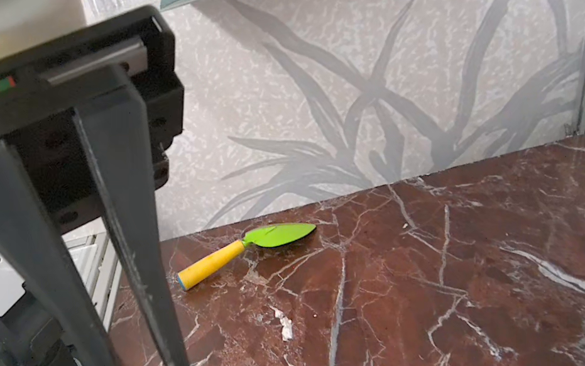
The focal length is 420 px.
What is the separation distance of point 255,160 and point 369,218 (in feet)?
0.663

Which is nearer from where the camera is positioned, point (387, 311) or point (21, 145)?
point (21, 145)

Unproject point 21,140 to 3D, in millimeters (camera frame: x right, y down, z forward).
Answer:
(-77, -12, 107)

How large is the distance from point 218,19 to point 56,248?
22.39 inches

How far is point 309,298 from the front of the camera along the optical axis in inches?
21.30

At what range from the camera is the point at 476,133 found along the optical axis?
2.539 feet

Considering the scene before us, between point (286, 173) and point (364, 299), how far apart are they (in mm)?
277

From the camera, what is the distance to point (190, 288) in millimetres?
582

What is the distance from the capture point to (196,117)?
2.222 ft

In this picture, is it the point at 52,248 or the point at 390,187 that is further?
the point at 390,187

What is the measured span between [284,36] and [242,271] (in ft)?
1.062

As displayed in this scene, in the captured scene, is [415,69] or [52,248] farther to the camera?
[415,69]

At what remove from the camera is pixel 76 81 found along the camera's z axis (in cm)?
11.7

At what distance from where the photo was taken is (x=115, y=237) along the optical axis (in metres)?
0.116

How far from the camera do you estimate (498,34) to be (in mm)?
704

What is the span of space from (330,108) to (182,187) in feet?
0.887

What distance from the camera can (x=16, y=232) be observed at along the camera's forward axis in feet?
0.319

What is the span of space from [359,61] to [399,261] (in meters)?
0.283

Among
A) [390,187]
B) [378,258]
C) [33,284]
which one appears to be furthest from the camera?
[390,187]

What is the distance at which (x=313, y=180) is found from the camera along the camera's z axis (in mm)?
762

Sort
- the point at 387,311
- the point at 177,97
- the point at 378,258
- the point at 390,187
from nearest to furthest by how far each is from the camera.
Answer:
the point at 177,97
the point at 387,311
the point at 378,258
the point at 390,187

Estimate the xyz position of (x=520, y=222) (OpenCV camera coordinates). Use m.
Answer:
(0.257, 0.047, 0.600)

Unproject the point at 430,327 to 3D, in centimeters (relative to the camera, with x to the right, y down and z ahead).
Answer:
(13.4, 14.2, 49.0)
